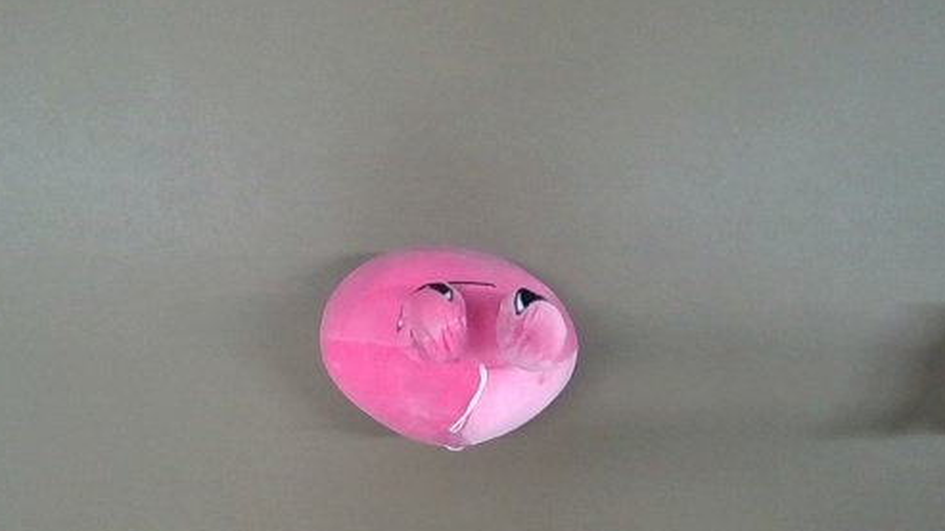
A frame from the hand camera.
- For a two-finger grasp, how wide is the pink toy near x=445, y=342? Use inches. Return JSON.
- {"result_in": 6.9}
